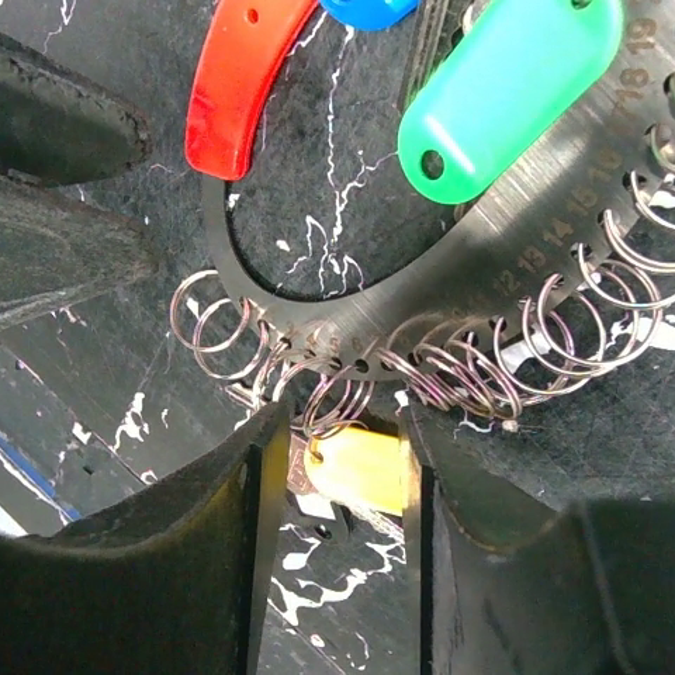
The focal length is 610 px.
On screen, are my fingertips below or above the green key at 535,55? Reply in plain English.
The fingertips appear below the green key at 535,55 in the image.
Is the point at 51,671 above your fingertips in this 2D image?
no
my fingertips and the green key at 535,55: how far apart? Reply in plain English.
approx 8.9 cm
